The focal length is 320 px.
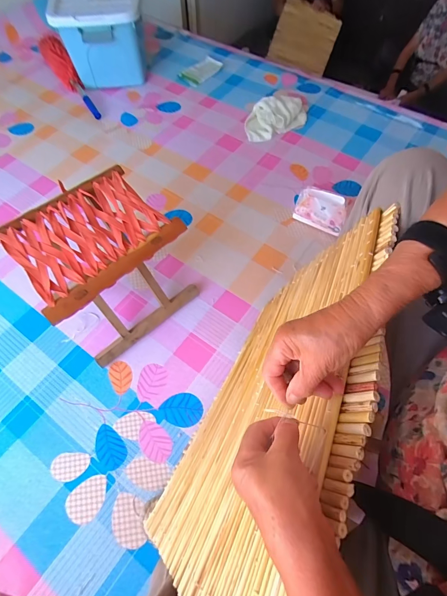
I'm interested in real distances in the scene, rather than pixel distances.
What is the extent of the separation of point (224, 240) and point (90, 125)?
25.10 inches

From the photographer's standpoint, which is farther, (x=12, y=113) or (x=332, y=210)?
(x=12, y=113)

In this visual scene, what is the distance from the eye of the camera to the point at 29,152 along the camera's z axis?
1.011 meters

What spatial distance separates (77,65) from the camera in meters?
1.094

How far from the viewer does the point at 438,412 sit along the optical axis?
0.267 m

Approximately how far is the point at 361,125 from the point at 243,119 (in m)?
0.376

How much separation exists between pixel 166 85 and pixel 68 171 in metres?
0.483

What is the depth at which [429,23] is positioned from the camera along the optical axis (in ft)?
4.723

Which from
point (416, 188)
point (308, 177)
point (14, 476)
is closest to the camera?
point (416, 188)

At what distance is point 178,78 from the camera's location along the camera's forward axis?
3.859 feet

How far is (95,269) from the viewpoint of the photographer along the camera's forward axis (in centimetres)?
54.3

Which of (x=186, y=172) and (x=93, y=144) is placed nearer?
(x=186, y=172)

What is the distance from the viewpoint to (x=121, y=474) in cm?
60.9

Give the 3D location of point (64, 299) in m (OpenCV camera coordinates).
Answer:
(-0.253, 0.003, 0.510)

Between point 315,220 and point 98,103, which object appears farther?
point 98,103

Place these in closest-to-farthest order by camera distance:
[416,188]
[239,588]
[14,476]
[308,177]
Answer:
[239,588]
[416,188]
[14,476]
[308,177]

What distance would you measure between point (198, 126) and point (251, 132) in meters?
0.177

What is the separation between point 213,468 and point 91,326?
45.6 cm

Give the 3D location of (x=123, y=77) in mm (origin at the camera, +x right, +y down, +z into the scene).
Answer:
(-345, -764, 1117)

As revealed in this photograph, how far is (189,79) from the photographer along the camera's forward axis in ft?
3.853

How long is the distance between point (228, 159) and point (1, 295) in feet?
2.392

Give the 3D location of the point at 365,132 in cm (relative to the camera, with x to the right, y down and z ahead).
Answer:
(45.0, -52.3, 101.5)

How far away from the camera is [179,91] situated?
1136mm
